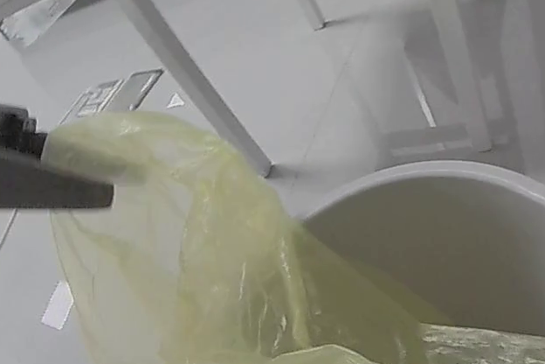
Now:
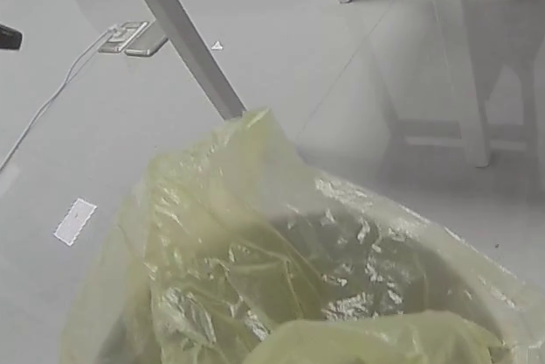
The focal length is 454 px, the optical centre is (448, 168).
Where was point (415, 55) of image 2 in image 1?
[397, 65]
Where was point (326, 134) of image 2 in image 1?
[330, 149]
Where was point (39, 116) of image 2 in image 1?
hidden
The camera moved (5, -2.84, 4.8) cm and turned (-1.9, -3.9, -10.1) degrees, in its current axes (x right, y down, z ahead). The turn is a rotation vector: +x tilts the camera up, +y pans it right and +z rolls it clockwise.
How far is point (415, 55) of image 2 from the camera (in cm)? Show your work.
Same point in image 1: (397, 65)
Lens distortion: small
Corrected for the turn = (397, 65) rotated by (1.9, 3.9, 10.1) degrees = (448, 45)
Shift in x = 448 - 415 = 33 px
Pixels from centre = 448 - 448 = 0 px
Depth = (focal length * move right - pixels from centre * move ahead) / shift = (454 * 5 - 0 * 4.8) / 33 = (2270 - 0) / 33 = 2270 / 33 = 68.8 cm
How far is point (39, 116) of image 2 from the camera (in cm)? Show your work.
Same point in image 1: hidden, so can't triangulate
Depth: about 84.6 cm
